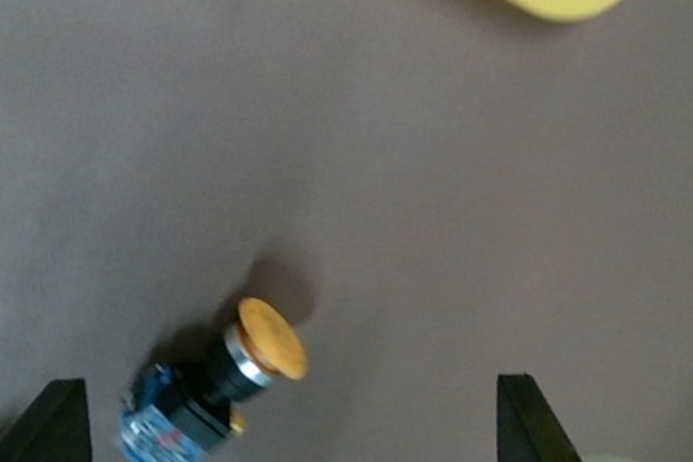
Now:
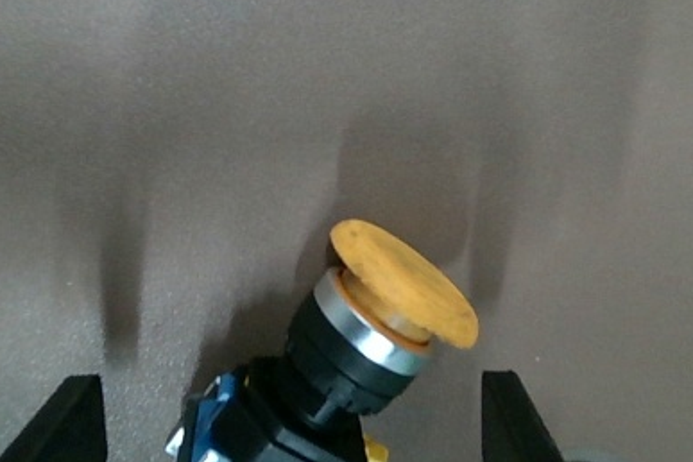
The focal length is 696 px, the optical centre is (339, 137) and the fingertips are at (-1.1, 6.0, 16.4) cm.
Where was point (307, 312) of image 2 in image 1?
[217, 344]
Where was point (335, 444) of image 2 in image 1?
[217, 414]
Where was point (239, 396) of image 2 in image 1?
[173, 381]
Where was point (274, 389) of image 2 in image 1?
[192, 380]
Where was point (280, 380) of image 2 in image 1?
[196, 376]
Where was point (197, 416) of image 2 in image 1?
[146, 386]
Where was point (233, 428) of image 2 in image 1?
[166, 396]
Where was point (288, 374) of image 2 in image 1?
[201, 374]
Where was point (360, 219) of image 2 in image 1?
[257, 298]
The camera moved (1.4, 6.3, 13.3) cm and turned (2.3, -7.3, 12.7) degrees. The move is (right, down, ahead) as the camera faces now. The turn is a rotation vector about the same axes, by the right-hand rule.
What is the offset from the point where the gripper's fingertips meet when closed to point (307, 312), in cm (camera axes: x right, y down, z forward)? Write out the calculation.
Same point in image 1: (217, 344)
Lens distortion: small
With the camera's turn undone = (217, 344) rotated by (-2.3, 7.3, -12.7) degrees = (357, 385)
Parallax in y = 385 - 312 = 73 px
Pixels from centre = 385 - 137 = 248 px
Depth = (focal length × move down - pixels from centre × move ahead) / parallax = (696 × 6.3 - 248 × 13.3) / 73 = (4384.8 - 3298.4) / 73 = 1086.4 / 73 = 14.9 cm
Right of the camera = (x - centre x) × depth / focal length = (307 - 339) × 14.9 / 696 = -0.7 cm
Down from the camera = (y - centre y) × depth / focal length = (312 - 137) × 14.9 / 696 = 3.7 cm
From the fingertips = (right, down, depth) - fingertips = (-0.7, 3.7, 14.9) - (-1.1, 6.0, 16.4) = (0.4, -2.3, -1.5) cm
Is that point where the fingertips would close? no
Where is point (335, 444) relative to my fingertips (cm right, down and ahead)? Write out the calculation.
Same point in image 1: (217, 414)
Lens distortion: small
With the camera's turn undone = (217, 414) rotated by (-2.3, 7.3, -12.7) degrees = (372, 455)
Parallax in x = 372 - 335 = 37 px
Pixels from centre = 372 - 339 = 33 px
Depth = (focal length × move right - pixels from centre × move ahead) / parallax = (696 × 1.4 - 33 × 13.3) / 37 = (974.4 - 438.9) / 37 = 535.5 / 37 = 14.5 cm
Right of the camera = (x - centre x) × depth / focal length = (335 - 339) × 14.5 / 696 = -0.1 cm
Down from the camera = (y - centre y) × depth / focal length = (444 - 137) × 14.5 / 696 = 6.4 cm
From the fingertips = (right, down, depth) - fingertips = (-0.1, 6.4, 14.5) - (-1.1, 6.0, 16.4) = (1.0, 0.4, -1.9) cm
Is that point where the fingertips would close? yes
